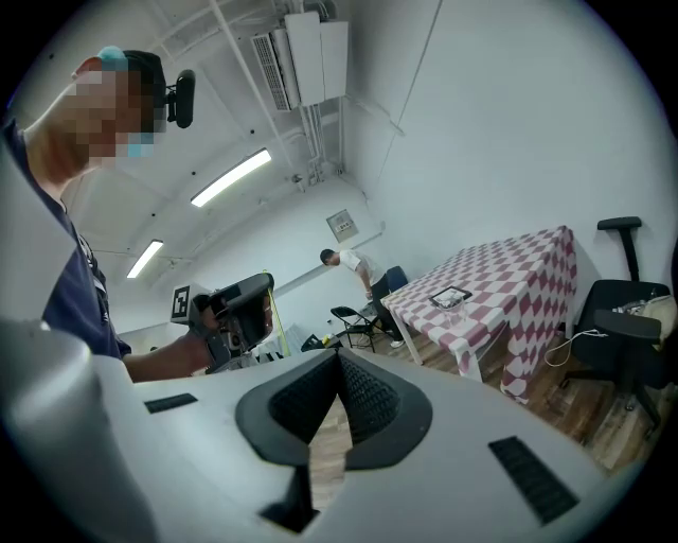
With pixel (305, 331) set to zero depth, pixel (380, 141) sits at -5 feet.
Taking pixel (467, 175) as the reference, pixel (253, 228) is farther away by 7 feet.
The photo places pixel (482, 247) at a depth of 3 feet.
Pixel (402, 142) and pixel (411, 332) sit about 7 feet from each other.
